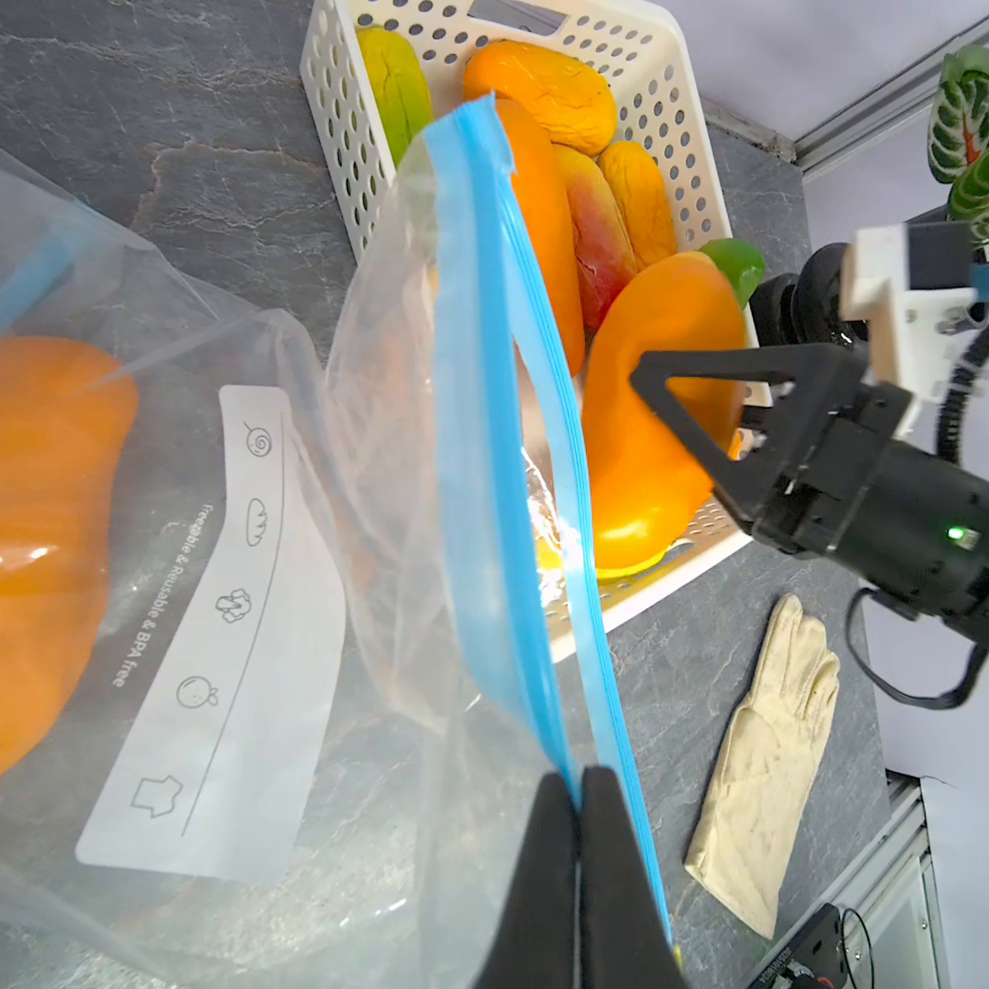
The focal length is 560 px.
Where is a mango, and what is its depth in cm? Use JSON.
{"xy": [531, 73], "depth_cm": 33.2}
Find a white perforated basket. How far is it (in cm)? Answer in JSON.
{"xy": [625, 39], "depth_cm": 36.6}
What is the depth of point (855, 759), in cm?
59.6
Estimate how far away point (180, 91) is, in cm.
27.6
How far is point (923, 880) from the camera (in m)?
0.66
